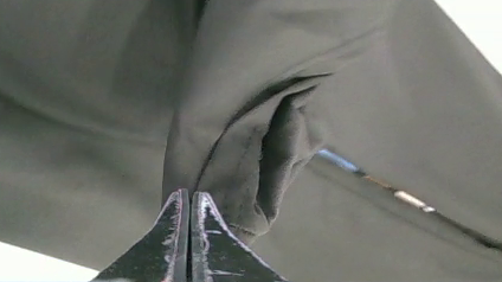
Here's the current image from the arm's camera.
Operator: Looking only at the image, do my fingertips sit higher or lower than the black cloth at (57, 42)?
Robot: lower
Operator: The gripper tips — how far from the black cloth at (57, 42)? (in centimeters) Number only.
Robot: 8.8
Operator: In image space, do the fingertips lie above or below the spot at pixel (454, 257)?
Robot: above
